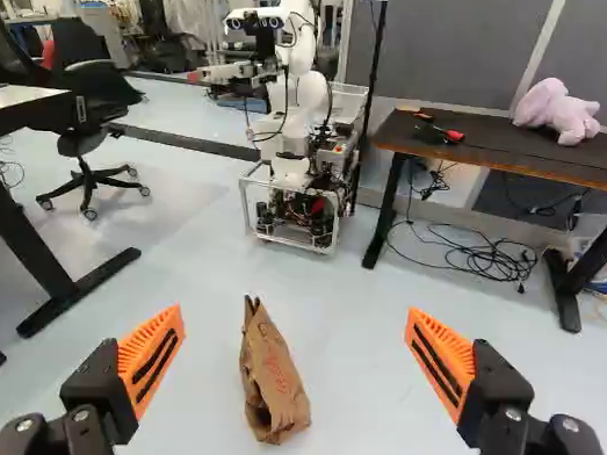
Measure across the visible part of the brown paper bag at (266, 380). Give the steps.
True size ≈ 34.6 cm
Edge pixels: (243, 323), (289, 437)
Apparent size = √((289 − 243)² + (437 − 323)²) = 123 px
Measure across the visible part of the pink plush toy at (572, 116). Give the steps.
True size ≈ 29.5 cm
Edge pixels: (523, 96), (599, 128)
Apparent size = √((599 − 523)² + (128 − 96)²) = 82 px
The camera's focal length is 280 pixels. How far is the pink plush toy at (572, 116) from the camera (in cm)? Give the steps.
Distance from the camera = focal length × true size ÷ apparent size = 280 × 29.5 ÷ 82 = 100.7 cm
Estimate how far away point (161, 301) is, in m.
1.260
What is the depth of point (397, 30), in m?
1.353
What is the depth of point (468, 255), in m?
1.503
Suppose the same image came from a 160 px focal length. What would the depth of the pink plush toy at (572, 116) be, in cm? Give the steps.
Distance from the camera = focal length × true size ÷ apparent size = 160 × 29.5 ÷ 82 = 57.6 cm
